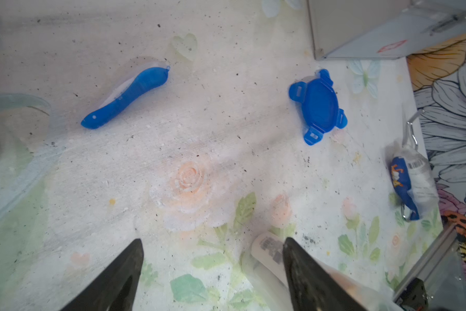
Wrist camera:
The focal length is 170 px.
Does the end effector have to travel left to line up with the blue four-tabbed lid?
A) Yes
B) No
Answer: B
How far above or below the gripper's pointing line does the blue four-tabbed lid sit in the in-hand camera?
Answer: up: 1.9 cm
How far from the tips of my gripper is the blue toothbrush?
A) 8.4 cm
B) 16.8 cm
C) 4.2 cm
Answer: B
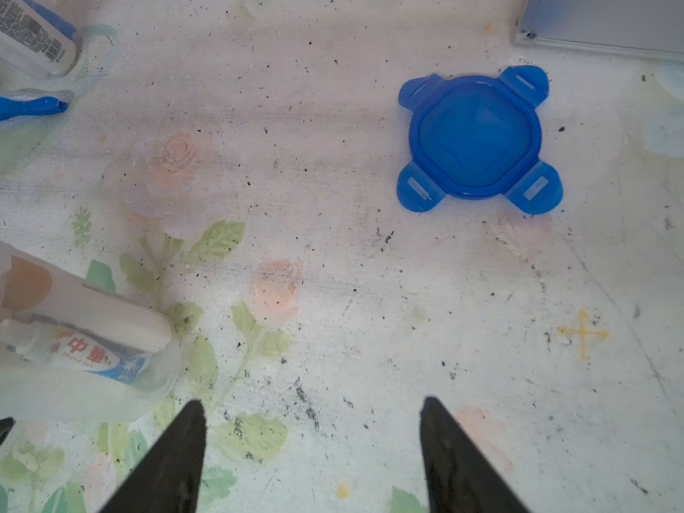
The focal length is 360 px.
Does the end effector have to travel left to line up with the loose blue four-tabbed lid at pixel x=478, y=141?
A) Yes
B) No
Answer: B
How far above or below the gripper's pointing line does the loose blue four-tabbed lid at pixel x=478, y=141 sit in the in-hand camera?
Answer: up: 1.5 cm
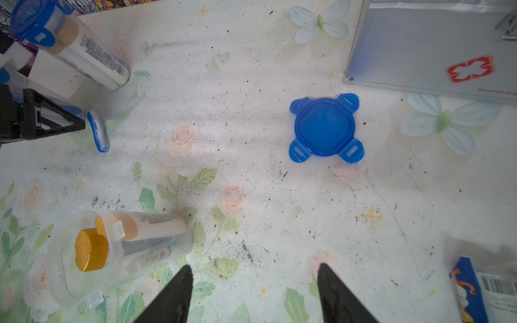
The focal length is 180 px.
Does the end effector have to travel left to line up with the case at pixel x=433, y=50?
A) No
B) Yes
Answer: A
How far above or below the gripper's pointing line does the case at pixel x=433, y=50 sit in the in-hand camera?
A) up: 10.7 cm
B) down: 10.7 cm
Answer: A
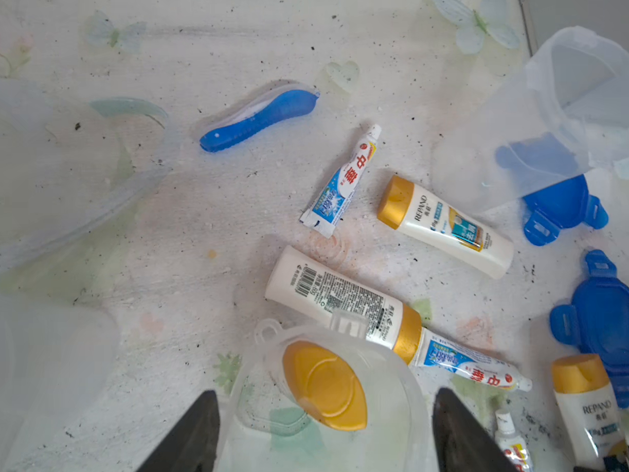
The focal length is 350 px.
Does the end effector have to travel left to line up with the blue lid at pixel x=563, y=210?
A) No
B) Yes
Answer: A
